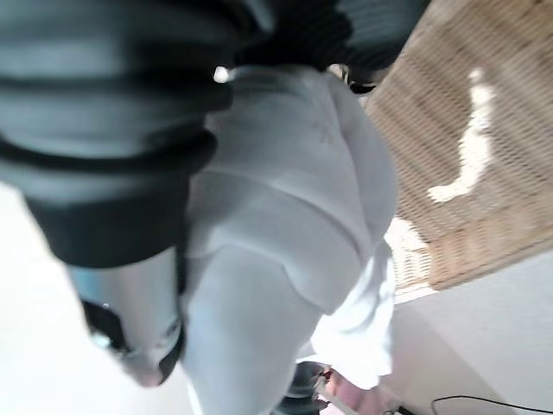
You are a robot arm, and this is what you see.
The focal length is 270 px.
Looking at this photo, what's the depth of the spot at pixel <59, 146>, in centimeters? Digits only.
5.2
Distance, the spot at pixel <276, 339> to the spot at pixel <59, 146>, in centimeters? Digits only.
7.7
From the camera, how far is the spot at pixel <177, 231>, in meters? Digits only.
0.072
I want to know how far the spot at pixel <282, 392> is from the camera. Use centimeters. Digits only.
9.6
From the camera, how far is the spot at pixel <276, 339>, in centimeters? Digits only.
8.8
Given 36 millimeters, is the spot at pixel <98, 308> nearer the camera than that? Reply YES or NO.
NO.
